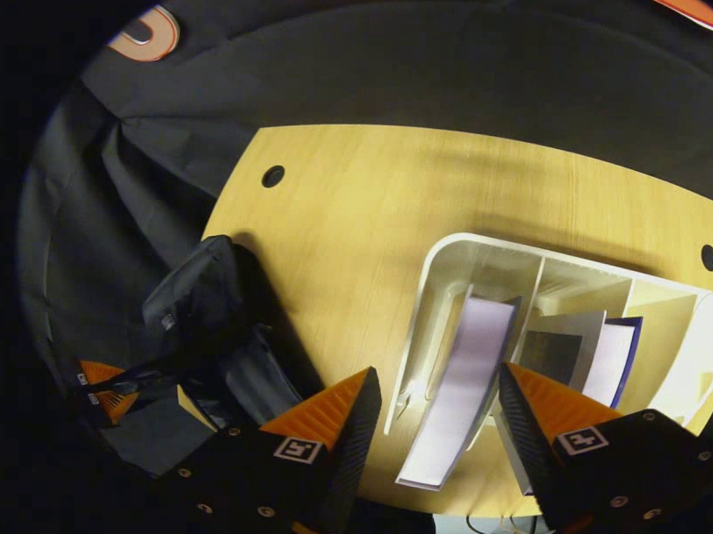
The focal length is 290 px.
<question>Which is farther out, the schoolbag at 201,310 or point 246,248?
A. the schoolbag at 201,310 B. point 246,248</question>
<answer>B.</answer>
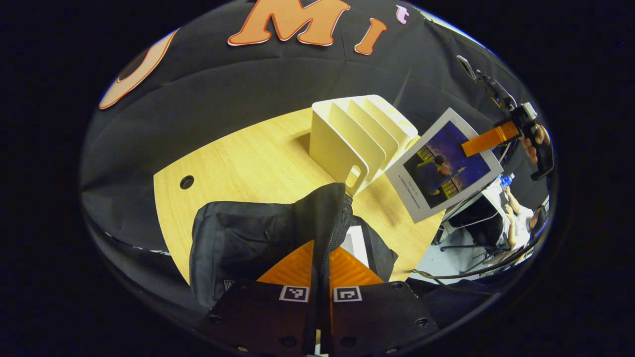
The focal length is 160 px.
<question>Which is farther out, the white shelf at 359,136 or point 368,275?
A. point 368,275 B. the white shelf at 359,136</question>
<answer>B.</answer>
